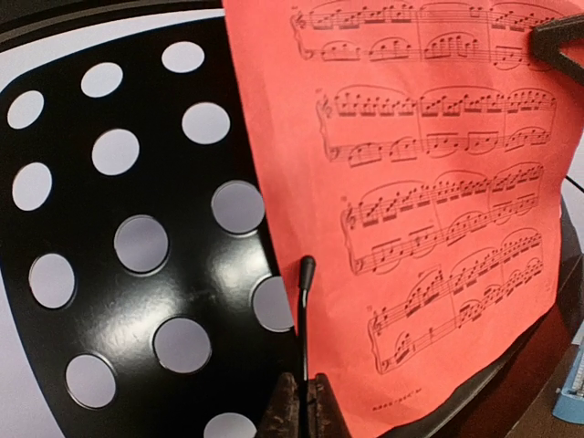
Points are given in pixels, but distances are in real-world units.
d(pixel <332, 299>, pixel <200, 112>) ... 10.0 cm.
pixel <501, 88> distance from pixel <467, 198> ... 6.4 cm.
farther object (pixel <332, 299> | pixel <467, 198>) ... Pixel <467, 198>.
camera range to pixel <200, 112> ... 12.8 cm.
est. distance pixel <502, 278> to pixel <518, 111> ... 9.6 cm.
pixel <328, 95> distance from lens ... 12.9 cm.
